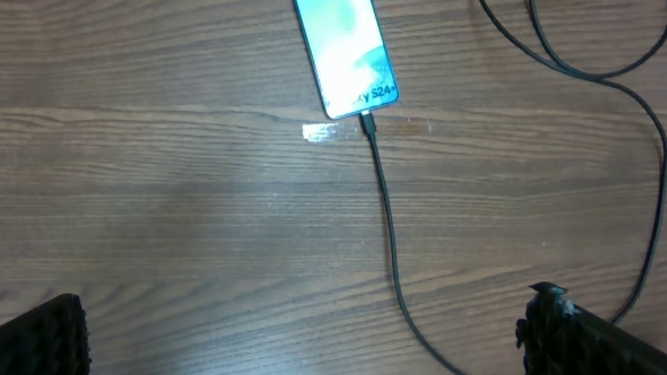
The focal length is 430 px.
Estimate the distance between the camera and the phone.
Looks like 0.414 meters.

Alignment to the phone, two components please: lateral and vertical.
0.040 meters right and 0.030 meters up should do it.

